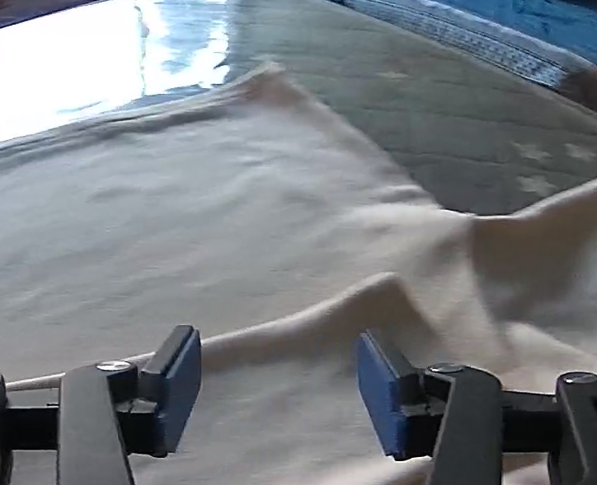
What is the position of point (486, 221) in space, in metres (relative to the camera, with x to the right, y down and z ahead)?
(0.085, -0.008, 0.267)

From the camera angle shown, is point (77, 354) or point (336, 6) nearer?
point (77, 354)

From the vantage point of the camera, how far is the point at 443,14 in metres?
1.597

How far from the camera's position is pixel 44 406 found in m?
0.093

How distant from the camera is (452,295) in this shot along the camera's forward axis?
24.1 cm

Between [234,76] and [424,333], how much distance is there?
0.946 ft

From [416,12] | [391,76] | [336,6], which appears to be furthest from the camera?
[416,12]

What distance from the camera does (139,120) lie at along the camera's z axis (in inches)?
14.56

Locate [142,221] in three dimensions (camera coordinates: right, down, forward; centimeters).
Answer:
(-7.6, -0.9, 29.2)

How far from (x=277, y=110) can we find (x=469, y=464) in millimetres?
326

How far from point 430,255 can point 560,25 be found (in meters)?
1.598

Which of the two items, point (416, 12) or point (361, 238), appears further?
point (416, 12)

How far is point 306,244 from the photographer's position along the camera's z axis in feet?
0.918

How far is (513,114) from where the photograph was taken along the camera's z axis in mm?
416

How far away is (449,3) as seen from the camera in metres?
1.659

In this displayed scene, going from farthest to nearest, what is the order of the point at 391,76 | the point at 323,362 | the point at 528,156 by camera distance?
1. the point at 391,76
2. the point at 528,156
3. the point at 323,362

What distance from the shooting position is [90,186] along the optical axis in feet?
1.030

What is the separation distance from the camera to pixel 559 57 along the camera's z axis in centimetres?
140.1

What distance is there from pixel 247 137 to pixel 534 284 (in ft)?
0.608

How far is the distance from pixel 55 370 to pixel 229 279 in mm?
84

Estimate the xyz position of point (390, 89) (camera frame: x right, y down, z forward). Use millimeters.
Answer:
(68, -112, 437)

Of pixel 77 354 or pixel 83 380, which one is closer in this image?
pixel 83 380

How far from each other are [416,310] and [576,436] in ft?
0.504
